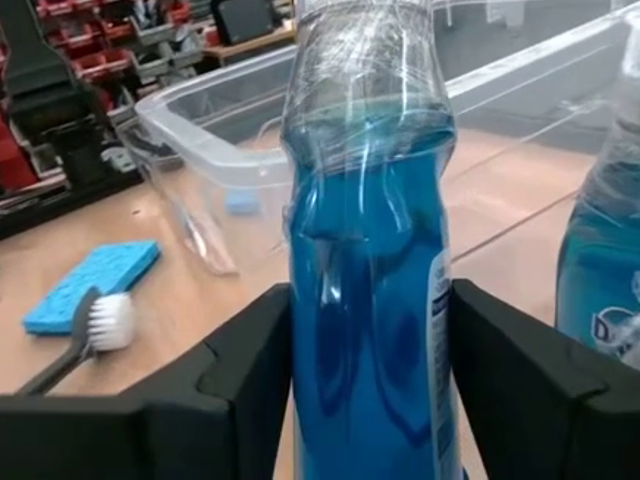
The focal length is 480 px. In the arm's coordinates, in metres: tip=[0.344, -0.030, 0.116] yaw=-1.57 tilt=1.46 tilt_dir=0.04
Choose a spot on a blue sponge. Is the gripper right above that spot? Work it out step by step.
Blue sponge: pixel (116, 262)
Spot straight below the gripper: (365, 299)
Gap right in the picture ≈ -0.218 m
Gap up in the picture ≈ 0.251 m
Picture right, in the arm's axes = (cos(yaw), sin(yaw)) = (cos(-1.57), sin(-1.57)) = (0.001, -1.000)
Picture up, in the arm's axes = (-sin(yaw), cos(yaw)) = (1.000, 0.001)
Move = gap right × picture right + gap up × picture up = -0.218 × (0.001, -1.000) + 0.251 × (1.000, 0.001) = (0.251, 0.218) m
New position = tip + move = (0.344, -0.030) + (0.251, 0.218) = (0.595, 0.188) m
Length of the move = √(0.251² + 0.218²) = 0.332 m
Lined up (within 0.02 m)? 0.332 ≥ 0.02, so no
